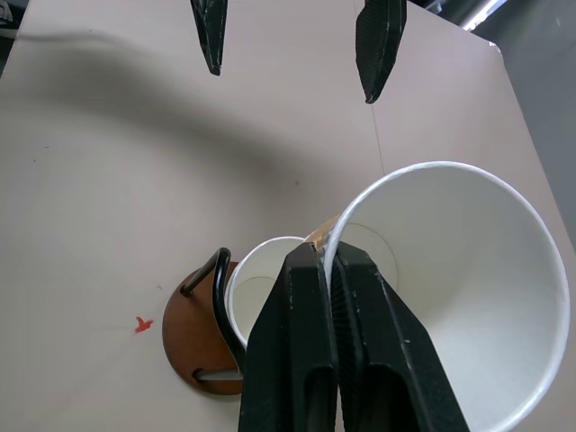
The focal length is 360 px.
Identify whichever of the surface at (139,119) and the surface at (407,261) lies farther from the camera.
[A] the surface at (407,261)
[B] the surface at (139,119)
[B] the surface at (139,119)
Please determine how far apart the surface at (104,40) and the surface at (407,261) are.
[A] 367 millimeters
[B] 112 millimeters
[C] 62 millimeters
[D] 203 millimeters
[A] 367 millimeters
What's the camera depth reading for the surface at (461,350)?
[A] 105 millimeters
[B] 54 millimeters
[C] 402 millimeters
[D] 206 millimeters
[A] 105 millimeters
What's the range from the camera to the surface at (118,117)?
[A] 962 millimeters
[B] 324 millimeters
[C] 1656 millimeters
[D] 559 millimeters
[B] 324 millimeters
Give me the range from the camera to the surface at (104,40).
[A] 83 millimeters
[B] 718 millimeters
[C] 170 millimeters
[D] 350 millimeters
[D] 350 millimeters
